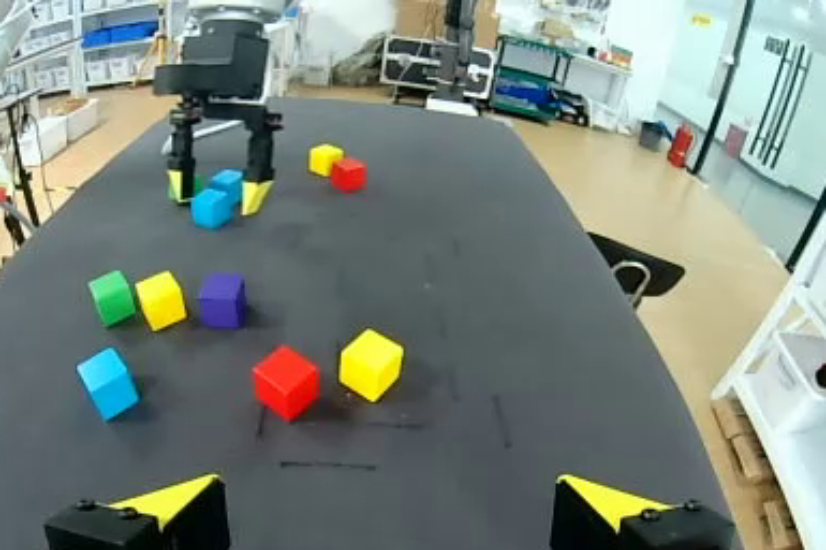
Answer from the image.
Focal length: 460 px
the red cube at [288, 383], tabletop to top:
30mm
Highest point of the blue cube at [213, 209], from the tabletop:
29mm
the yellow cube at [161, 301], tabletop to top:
31mm
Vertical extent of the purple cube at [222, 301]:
31mm
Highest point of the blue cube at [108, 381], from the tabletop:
32mm
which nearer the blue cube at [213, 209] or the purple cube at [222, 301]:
the purple cube
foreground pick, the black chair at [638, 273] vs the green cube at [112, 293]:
the green cube
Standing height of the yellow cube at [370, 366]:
31mm
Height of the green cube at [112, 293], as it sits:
31mm
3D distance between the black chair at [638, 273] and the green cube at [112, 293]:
1053mm
